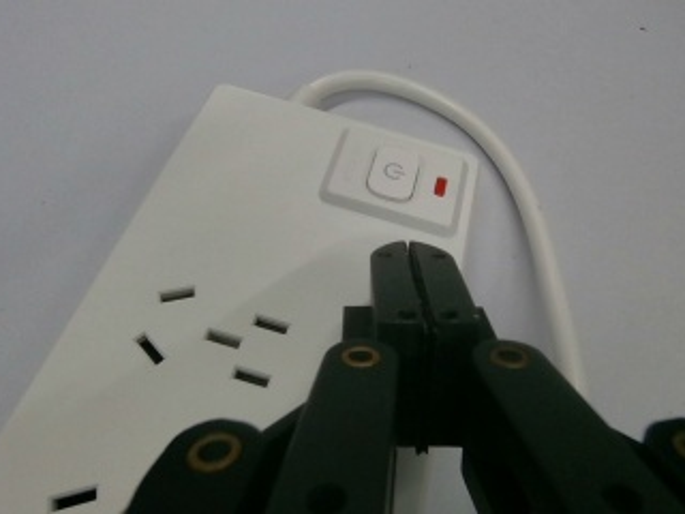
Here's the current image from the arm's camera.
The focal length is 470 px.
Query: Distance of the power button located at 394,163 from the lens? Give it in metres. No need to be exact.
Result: Roughly 0.13 metres.
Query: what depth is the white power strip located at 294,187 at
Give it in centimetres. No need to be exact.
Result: 13 centimetres.
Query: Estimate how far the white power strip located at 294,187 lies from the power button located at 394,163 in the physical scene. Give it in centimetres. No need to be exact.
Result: It's about 3 centimetres.
